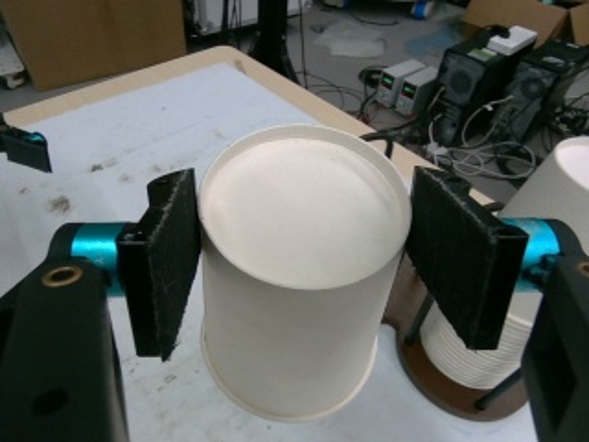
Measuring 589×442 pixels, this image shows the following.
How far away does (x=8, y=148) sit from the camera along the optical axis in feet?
0.967

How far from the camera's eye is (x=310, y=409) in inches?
5.45

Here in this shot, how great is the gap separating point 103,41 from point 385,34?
1.636 m

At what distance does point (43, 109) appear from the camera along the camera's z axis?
551mm

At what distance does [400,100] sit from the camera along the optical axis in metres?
1.801

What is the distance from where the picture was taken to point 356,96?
1.943 metres

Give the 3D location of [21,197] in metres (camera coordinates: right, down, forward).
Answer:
(-0.299, -0.025, 0.419)

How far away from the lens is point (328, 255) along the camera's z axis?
9.6 centimetres

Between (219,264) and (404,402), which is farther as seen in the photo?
(404,402)

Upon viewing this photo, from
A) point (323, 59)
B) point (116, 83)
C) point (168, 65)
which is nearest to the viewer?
point (116, 83)

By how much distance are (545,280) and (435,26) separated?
116.58 inches

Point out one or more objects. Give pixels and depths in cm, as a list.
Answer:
- paper cup (297, 277): 9.1 cm

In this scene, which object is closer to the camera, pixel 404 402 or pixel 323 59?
pixel 404 402

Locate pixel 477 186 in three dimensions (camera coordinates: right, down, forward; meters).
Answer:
(0.684, -0.128, 1.536)

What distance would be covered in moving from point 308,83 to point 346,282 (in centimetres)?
203.1

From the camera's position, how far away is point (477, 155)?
1642 mm

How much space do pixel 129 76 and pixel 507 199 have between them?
135.4cm

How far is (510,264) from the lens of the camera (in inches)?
2.96
